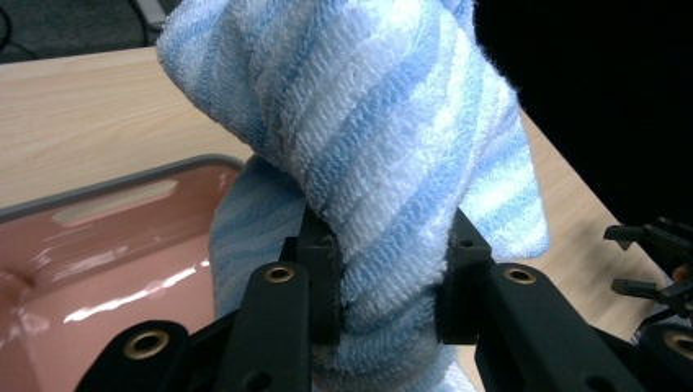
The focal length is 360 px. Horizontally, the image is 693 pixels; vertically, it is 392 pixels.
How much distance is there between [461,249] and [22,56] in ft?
5.00

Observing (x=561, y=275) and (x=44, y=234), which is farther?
(x=561, y=275)

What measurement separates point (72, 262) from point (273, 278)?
11.54 inches

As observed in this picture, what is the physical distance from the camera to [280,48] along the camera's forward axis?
79 mm

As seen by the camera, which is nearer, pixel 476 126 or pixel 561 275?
pixel 476 126

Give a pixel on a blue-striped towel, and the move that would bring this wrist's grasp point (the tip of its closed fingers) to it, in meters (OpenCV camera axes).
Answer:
(360,139), offset (-0.007, -0.019, -0.037)

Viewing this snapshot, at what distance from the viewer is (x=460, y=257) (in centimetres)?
7.5

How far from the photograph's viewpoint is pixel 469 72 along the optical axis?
0.275ft

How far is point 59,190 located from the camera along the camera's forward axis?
31.4 centimetres

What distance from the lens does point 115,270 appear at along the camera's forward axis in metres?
0.29

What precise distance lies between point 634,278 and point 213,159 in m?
0.59

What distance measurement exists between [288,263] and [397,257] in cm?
2.3

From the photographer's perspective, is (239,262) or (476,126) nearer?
(476,126)

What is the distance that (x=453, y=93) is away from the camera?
80mm

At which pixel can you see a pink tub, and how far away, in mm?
[105,191], 244 mm

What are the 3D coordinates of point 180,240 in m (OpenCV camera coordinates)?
(-0.151, 0.042, 0.325)

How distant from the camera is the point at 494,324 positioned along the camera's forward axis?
0.229 ft

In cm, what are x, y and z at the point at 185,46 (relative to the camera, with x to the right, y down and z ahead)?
(-4.3, -4.0, 9.4)

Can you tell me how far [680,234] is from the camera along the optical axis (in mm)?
444
